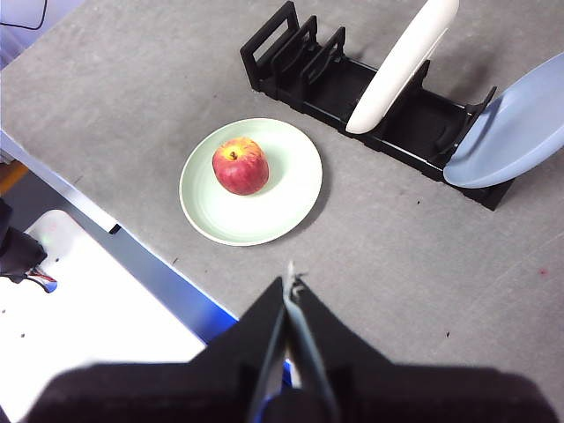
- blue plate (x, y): (515,133)
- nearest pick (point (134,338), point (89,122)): point (134,338)
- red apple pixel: (240,164)
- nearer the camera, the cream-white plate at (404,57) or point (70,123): the cream-white plate at (404,57)
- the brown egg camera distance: not in this picture
